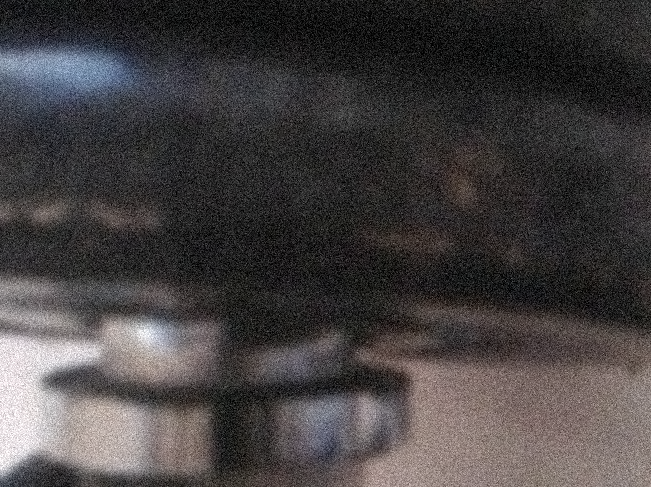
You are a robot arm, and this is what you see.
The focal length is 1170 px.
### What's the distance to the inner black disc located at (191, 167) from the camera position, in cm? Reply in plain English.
Along the camera's viewing axis, the inner black disc located at (191, 167) is 5.7 cm out.

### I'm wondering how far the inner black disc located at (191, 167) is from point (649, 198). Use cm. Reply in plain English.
The distance separating point (649, 198) and the inner black disc located at (191, 167) is roughly 2.7 cm.

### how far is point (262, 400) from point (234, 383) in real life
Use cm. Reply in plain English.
Measured point to point, point (234, 383) and point (262, 400) are 0.2 cm apart.

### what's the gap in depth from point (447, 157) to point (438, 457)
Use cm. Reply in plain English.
Behind point (447, 157), at a greater camera distance, sits point (438, 457), by 9.0 cm.

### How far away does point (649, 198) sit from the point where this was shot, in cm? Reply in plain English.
Along the camera's viewing axis, point (649, 198) is 6.6 cm out.

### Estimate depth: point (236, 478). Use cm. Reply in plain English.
In this image, the depth of point (236, 478) is roughly 8.4 cm.

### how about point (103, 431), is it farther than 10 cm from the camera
no

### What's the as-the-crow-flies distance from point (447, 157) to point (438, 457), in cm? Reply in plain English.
The segment joining point (447, 157) and point (438, 457) has a length of 9.6 cm.

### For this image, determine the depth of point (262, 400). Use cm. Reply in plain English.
From the viewpoint of this photo, point (262, 400) is 8.3 cm away.

